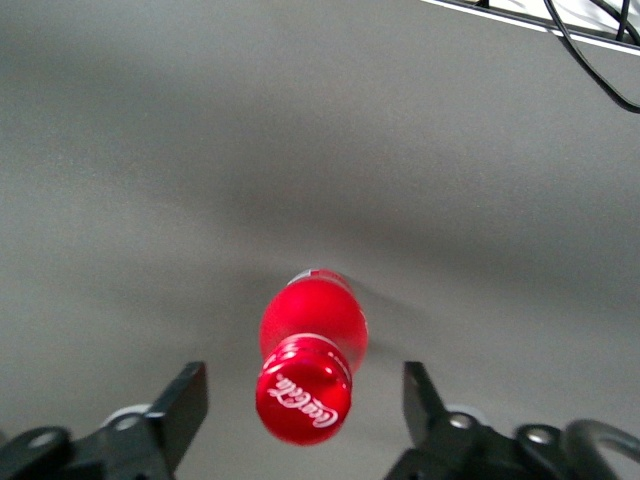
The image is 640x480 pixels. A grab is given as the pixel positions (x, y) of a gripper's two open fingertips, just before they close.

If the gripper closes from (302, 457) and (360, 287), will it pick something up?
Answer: Yes

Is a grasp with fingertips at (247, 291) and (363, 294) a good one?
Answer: No

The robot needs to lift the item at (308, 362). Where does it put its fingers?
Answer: [[236, 356], [375, 375]]

